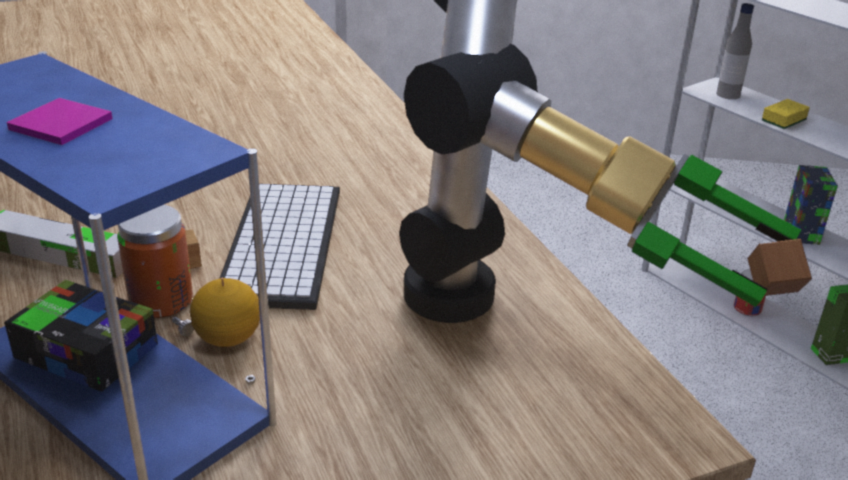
Input: Please tell me the depth of the bolt at (183, 326) as seen from the camera.
A) 42.5 inches
B) 30.2 inches
Output: A) 42.5 inches
Input: Along the viewing direction, how far away is the jar at (156, 261)?
A) 72.5 inches
B) 124.8 inches
C) 214.7 inches
D) 42.1 inches
Output: D) 42.1 inches
Input: Tell me how far into the scene the box at (53, 242) sits, measured from the camera.
A) 46.9 inches
B) 27.7 inches
Output: A) 46.9 inches
Input: What is the distance between the camera and the keyboard at (287, 243)?
A) 48.8 inches
B) 79.8 inches
Output: A) 48.8 inches
Input: The point at (465, 116): less than 20 inches from camera?
A) No
B) Yes
Output: A) No
Input: What's the distance between the point at (465, 116) and the bolt at (183, 326)?
A) 26.6 inches
B) 12.2 inches
C) 18.0 inches
D) 39.3 inches
Output: C) 18.0 inches
Input: What's the z-distance of the point at (790, 303) from the camera?
A) 98.8 inches
B) 313.9 inches
C) 145.3 inches
D) 213.6 inches
Output: A) 98.8 inches
Input: What is the true 3D distance from the keyboard at (287, 243) to the jar at (156, 261)?
A) 24.4 inches
B) 8.4 inches
C) 41.5 inches
D) 14.3 inches
Output: B) 8.4 inches
